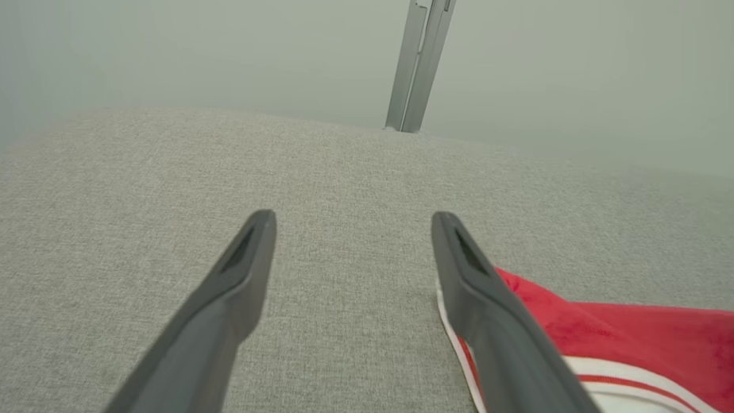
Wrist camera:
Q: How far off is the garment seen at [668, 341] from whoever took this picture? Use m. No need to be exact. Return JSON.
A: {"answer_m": 0.25}
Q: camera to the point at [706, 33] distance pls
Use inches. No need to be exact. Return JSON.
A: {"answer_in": 28}
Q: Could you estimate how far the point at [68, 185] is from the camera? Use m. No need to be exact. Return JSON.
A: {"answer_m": 0.29}
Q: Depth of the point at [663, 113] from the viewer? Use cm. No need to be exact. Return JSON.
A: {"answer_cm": 79}
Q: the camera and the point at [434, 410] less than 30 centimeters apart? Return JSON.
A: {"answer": true}
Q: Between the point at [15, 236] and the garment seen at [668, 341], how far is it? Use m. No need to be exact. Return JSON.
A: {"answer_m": 0.43}
